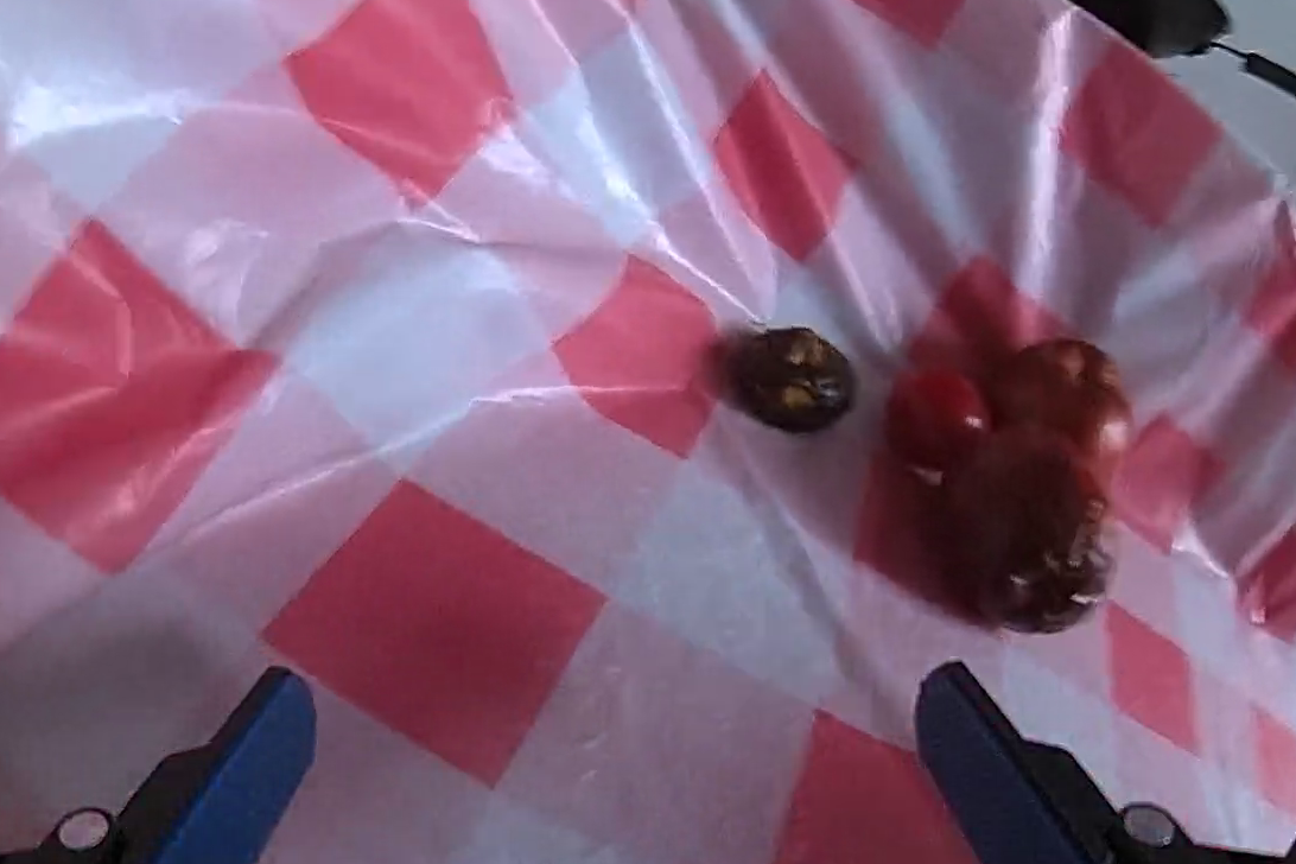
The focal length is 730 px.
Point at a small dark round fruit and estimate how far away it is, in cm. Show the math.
Location: (788, 395)
Edges: (791, 328), (791, 431)
Size in the image = 431 - 328 = 103 px
Actual size ≈ 3.5 cm
Distance = focal length × actual size / size in the image = 730 × 3.5 / 103 = 24.8 cm
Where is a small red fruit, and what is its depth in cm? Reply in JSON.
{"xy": [942, 407], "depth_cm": 23.5}
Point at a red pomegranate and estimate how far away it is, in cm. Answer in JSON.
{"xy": [1079, 389], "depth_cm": 22.2}
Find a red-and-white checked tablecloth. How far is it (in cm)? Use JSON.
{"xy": [432, 615], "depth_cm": 15.3}
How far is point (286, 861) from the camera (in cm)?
10.8
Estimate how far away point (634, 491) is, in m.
0.198
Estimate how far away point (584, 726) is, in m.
0.147
